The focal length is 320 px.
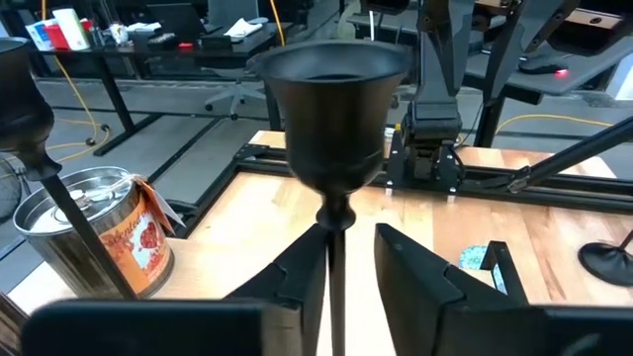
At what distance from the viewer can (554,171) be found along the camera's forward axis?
500 mm

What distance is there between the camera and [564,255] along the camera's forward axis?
1.519 ft

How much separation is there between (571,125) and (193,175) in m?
3.06

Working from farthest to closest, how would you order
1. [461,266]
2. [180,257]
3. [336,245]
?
[461,266], [180,257], [336,245]

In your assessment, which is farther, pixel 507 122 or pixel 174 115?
pixel 174 115

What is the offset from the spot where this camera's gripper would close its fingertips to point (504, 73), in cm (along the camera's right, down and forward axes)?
(12.5, -9.8, 12.1)

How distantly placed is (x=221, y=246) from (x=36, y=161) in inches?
8.33

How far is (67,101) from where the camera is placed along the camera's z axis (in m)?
3.58

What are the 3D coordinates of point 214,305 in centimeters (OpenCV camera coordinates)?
(-1.2, 1.4, 3.5)

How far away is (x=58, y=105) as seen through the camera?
11.539 ft

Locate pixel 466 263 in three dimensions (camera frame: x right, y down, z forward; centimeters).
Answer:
(18.7, 10.4, 40.5)

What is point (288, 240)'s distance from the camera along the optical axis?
509mm

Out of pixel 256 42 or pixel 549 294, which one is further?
pixel 256 42

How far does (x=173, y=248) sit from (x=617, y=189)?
2.295 feet

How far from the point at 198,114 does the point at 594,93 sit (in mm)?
3793

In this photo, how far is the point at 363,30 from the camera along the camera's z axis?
4.061 feet

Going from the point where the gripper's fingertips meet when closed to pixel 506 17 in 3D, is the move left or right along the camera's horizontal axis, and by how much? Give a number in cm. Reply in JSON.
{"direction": "right", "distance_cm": 12.9}

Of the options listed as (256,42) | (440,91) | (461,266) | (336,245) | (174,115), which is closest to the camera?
(336,245)

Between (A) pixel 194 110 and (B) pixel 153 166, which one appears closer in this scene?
(B) pixel 153 166

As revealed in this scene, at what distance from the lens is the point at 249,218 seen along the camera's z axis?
0.56m

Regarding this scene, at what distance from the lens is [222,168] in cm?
234.2

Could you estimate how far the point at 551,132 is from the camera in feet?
8.46

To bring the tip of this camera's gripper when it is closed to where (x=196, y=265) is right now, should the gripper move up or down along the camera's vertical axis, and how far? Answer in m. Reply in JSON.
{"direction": "down", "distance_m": 0.057}

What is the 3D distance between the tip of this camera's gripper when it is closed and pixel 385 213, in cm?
45.1

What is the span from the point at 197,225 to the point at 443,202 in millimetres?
429

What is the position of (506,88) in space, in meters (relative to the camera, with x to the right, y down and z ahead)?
(0.544, -0.271, 0.921)

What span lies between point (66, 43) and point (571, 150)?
2692mm
